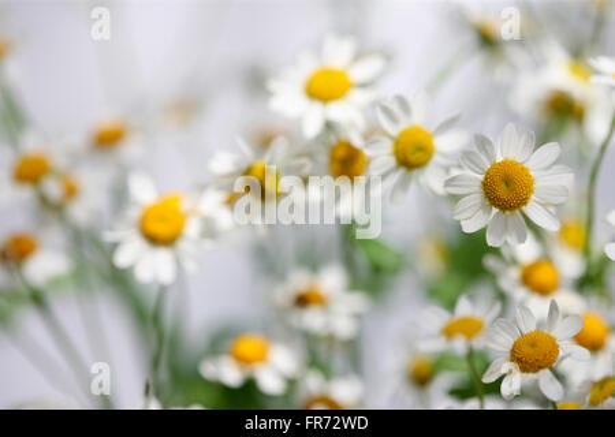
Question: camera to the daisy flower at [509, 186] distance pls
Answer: 18.2 centimetres or so.

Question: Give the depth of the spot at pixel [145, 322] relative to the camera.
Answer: I'd say 29.4 centimetres.

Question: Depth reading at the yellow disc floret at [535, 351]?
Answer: The yellow disc floret at [535, 351] sits about 18.2 centimetres away.

